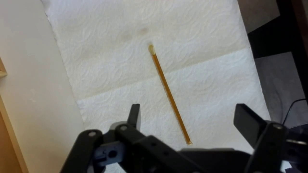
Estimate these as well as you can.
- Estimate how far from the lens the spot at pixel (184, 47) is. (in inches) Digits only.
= 10.3
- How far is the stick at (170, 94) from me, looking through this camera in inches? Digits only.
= 10.5
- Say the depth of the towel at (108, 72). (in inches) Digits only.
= 11.0
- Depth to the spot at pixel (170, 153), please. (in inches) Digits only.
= 3.3
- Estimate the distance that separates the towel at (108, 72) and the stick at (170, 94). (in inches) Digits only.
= 4.1
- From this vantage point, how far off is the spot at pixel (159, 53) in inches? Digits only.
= 10.5
